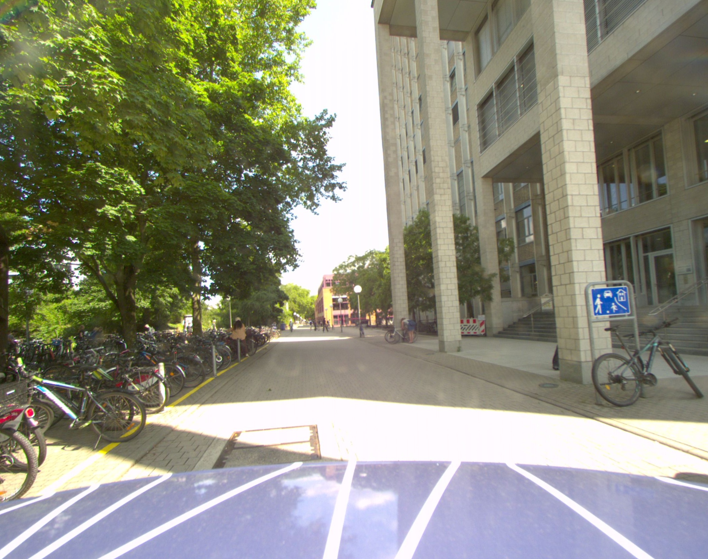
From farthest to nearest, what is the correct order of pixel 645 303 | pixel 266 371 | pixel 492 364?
pixel 645 303
pixel 266 371
pixel 492 364

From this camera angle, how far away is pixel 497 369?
7.74 meters

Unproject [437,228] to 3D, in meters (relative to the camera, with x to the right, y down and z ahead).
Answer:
(2.91, -1.75, 11.00)

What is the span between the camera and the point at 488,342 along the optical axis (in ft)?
48.1

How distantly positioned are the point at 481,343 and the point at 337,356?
720 cm

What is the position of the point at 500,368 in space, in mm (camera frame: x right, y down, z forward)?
(3819, 2328, 7835)

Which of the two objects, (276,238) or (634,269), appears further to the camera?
(634,269)

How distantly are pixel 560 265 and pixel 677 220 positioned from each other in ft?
40.5

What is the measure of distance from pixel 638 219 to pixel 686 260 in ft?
9.10

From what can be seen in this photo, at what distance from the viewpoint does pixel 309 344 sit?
20061mm

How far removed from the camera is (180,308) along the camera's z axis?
124 ft

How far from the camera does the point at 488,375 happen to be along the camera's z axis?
729cm

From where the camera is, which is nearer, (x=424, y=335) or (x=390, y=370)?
(x=390, y=370)

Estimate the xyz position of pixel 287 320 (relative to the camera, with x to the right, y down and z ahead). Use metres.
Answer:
(-15.10, 9.47, 69.04)

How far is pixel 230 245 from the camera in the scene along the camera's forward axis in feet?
31.3

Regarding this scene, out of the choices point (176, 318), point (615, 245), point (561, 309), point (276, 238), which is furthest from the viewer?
point (176, 318)

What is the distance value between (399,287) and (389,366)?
7.20 metres

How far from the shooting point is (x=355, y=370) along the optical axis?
8.87 m

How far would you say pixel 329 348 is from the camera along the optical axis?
643 inches

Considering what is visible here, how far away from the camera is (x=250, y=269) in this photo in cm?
1093

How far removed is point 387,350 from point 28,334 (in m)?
18.6

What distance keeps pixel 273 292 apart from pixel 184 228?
4502 centimetres

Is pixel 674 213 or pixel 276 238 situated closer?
pixel 276 238
